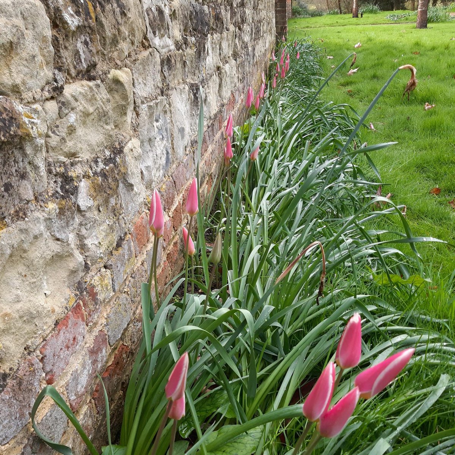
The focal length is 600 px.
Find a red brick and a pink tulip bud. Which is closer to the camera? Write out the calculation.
Red brick: pixel (63, 343), depth ~ 68.4 cm
Pink tulip bud: pixel (382, 373), depth ~ 51.1 cm
Comparison: 51.1 < 68.4
Closer to the camera: pink tulip bud
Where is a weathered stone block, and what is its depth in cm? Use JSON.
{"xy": [155, 141], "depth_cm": 96.5}
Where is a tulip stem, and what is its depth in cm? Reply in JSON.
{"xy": [186, 267], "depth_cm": 85.5}
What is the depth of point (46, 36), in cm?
64.2
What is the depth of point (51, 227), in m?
0.662
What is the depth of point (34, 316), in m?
0.633
